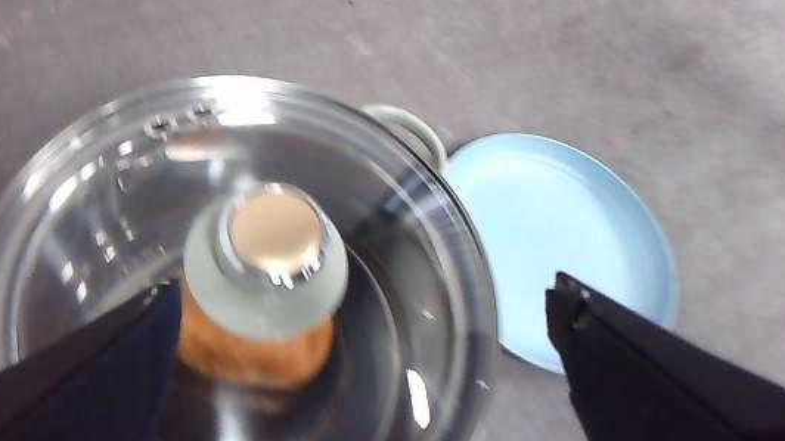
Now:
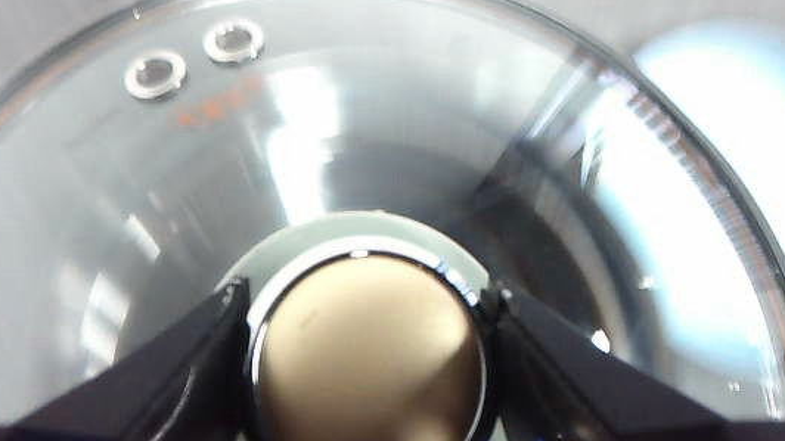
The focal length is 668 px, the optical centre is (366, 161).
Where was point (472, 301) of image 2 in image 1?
moved
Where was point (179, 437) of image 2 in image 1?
on the gripper
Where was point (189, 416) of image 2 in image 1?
on the gripper
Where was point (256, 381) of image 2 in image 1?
moved
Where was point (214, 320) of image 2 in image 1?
on the gripper
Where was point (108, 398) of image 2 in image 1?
on the gripper
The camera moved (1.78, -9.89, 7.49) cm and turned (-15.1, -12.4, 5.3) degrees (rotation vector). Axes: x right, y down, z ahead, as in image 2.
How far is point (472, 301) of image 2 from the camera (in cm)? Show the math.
In image 1: it moved, so can't triangulate
Depth by eye ≈ 11.2 cm
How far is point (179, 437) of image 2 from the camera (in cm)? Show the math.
In image 1: it moves with the camera, so can't triangulate
Depth by eye ≈ 9.1 cm
